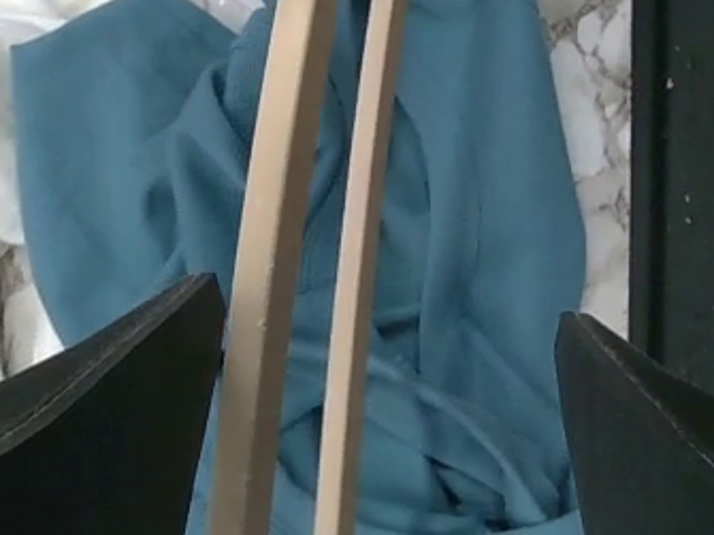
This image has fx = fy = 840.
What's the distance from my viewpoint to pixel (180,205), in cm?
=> About 31.5 cm.
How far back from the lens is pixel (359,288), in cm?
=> About 22.1 cm.
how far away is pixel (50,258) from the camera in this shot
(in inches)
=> About 12.9 in.
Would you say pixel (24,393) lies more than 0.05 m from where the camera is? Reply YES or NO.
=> YES.
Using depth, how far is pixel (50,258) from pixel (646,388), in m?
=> About 0.275 m.
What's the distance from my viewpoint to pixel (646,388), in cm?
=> About 10.1 cm.
